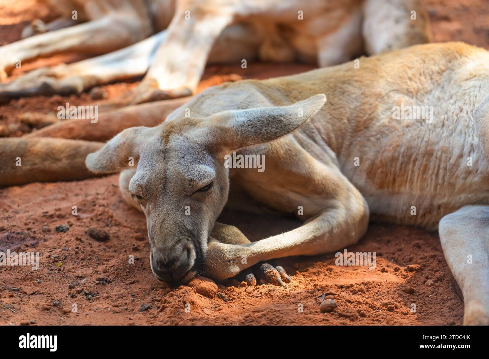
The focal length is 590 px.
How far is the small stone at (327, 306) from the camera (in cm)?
328.5
